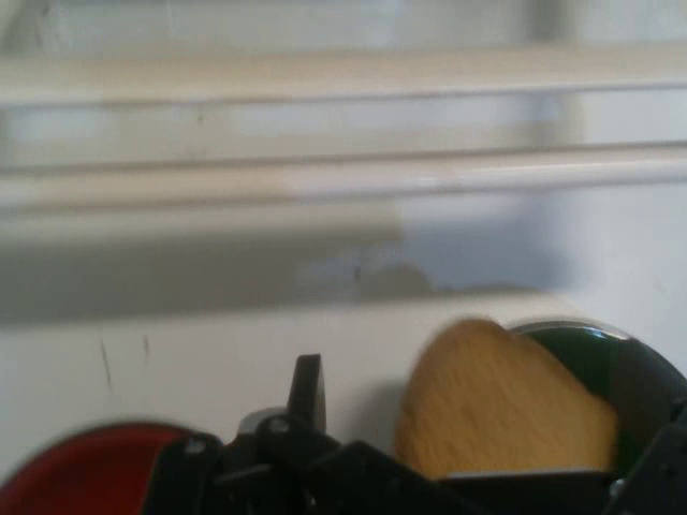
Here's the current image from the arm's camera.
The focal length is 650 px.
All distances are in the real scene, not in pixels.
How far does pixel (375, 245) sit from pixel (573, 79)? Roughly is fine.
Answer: Approx. 176 mm.
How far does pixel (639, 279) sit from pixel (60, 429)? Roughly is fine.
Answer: Approx. 379 mm.
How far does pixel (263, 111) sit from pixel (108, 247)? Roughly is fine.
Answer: Approx. 136 mm.
